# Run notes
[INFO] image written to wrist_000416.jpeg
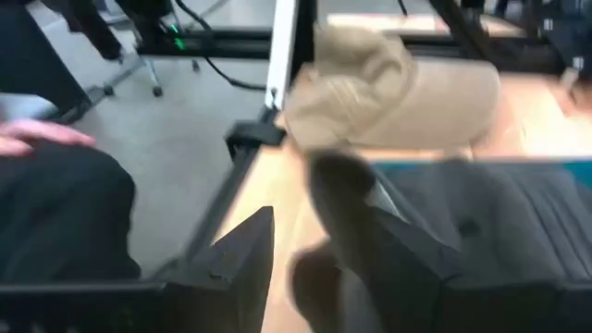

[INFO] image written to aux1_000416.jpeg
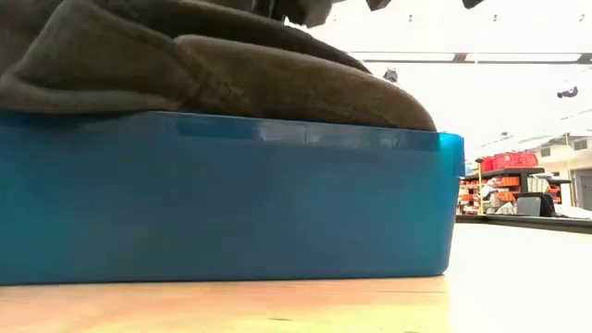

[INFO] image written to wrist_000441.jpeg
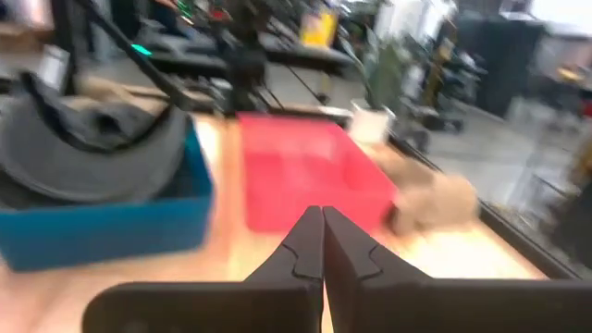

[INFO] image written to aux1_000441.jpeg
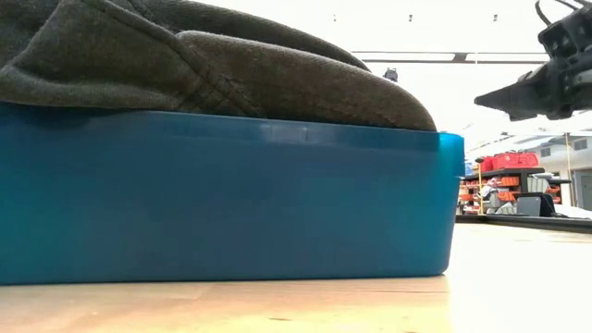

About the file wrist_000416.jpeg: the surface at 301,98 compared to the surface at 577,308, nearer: The surface at 577,308
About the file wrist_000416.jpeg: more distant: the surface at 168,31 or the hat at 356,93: The surface at 168,31
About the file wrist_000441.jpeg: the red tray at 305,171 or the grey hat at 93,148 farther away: The red tray
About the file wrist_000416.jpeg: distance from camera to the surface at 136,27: 46.4 centimeters
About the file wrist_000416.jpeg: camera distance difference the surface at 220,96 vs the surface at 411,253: 201.4 centimeters
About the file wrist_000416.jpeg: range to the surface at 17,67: 188.3 centimeters
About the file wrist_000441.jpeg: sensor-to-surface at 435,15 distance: 431.9 centimeters
